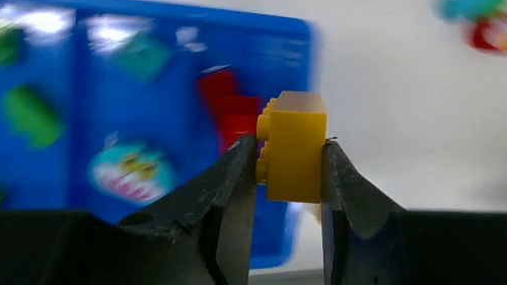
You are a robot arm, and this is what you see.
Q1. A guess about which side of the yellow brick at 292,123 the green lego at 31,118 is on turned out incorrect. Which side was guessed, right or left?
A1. right

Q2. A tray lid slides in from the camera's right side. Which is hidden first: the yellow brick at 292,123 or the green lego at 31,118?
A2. the yellow brick

